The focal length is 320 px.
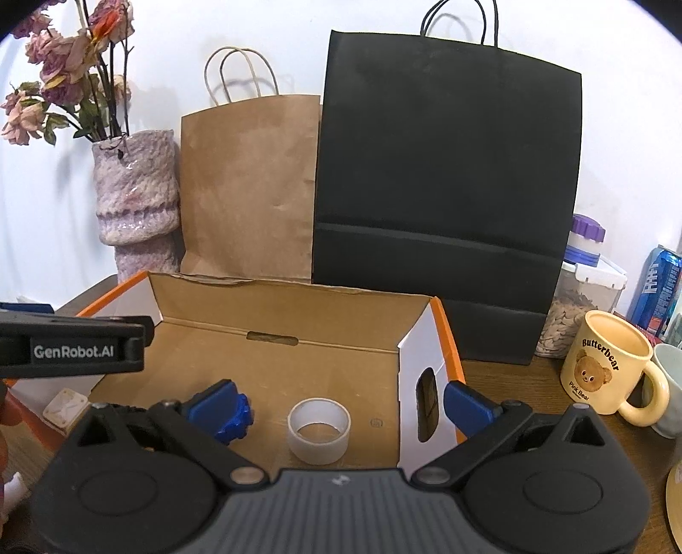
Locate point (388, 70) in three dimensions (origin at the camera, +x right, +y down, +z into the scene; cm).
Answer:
(4.1, -21.5, 22.6)

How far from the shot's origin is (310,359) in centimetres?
31.7

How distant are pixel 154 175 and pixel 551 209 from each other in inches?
18.12

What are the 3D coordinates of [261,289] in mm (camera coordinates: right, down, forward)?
(-84, -19, 319)

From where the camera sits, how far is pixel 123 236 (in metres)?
0.335

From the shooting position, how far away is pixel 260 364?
0.999 feet

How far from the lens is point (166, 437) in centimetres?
6.9

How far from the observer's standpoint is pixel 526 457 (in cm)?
5.6

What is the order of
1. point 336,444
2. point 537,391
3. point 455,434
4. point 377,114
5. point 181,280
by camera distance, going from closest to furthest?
point 455,434, point 336,444, point 377,114, point 537,391, point 181,280

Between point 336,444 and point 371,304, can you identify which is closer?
point 336,444

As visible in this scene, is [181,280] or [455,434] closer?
[455,434]

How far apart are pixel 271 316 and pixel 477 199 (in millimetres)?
239

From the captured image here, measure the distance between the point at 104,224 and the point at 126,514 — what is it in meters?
0.436

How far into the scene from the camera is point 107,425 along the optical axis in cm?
6.4

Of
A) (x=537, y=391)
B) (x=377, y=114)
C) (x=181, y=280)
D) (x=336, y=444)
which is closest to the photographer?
(x=336, y=444)

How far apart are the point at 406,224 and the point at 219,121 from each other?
26.6cm

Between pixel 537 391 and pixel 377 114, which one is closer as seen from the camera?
pixel 377 114

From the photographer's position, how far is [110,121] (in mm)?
263

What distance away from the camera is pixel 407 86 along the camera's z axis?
23.0cm

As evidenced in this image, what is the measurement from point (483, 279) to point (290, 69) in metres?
0.351

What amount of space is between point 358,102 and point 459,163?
107mm

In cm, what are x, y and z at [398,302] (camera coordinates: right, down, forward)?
(5.4, -0.5, 30.2)

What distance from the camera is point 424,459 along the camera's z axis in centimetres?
17.7
